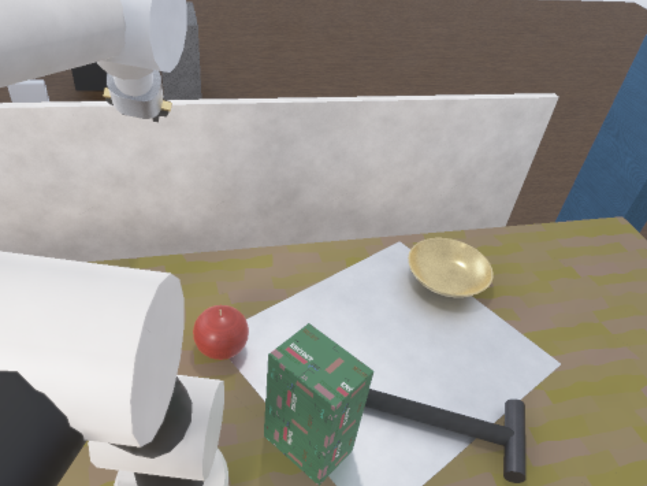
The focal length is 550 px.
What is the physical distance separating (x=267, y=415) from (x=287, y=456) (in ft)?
0.204

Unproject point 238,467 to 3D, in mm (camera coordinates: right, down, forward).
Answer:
(-103, 273, 656)

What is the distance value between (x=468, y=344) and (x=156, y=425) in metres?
0.627

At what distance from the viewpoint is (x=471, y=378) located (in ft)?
2.610

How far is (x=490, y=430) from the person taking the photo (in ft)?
2.307

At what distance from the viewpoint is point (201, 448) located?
481 mm

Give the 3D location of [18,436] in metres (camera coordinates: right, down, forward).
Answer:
(-0.139, 0.088, 0.247)

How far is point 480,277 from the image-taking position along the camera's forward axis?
3.105 feet

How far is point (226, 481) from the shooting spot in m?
0.608

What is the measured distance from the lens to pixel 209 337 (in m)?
0.731

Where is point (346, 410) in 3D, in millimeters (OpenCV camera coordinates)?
(25, 177, 576)

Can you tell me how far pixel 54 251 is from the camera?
4.191ft

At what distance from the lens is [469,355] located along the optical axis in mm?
829

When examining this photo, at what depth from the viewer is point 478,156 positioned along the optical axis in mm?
1411

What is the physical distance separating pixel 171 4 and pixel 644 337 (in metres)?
0.855
